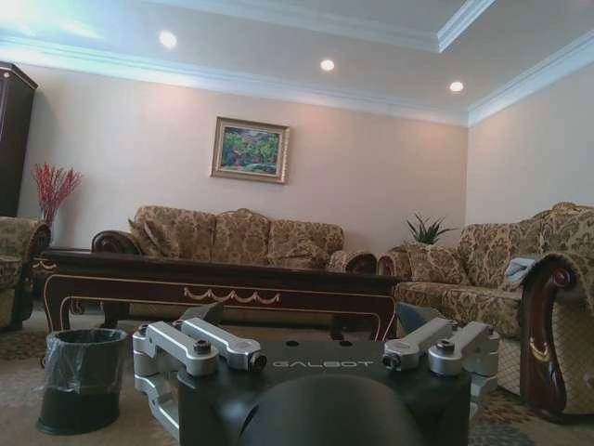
Query: Camera-to-point at 151,44 range?
A. 349 centimeters B. 228 centimeters
Result: A
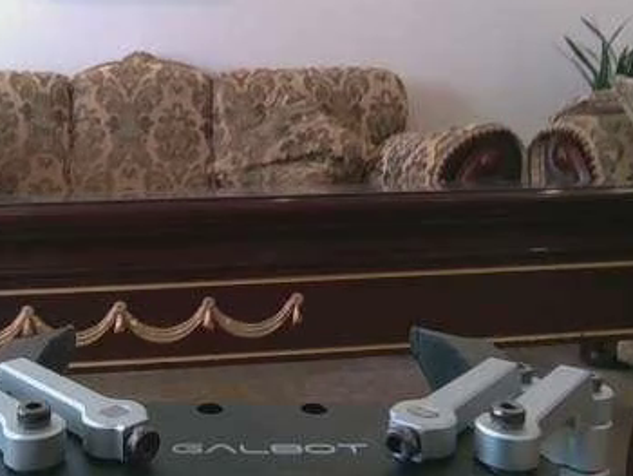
Query: Camera-to-sofa seen at 149,127 range?
A. 160 centimeters B. 101 centimeters C. 401 centimeters D. 253 centimeters
Result: D
